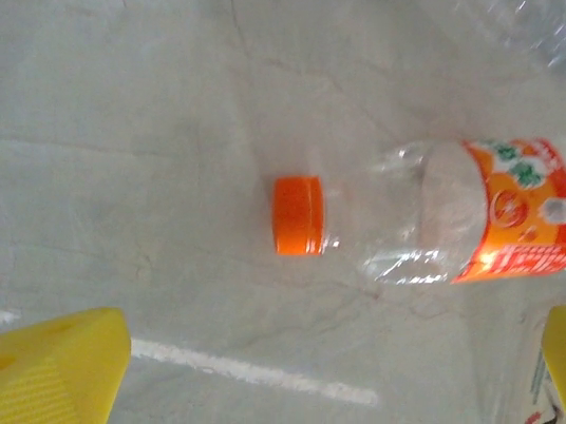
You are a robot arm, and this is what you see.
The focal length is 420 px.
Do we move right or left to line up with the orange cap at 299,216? left
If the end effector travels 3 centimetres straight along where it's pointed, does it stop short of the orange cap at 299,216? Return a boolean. true
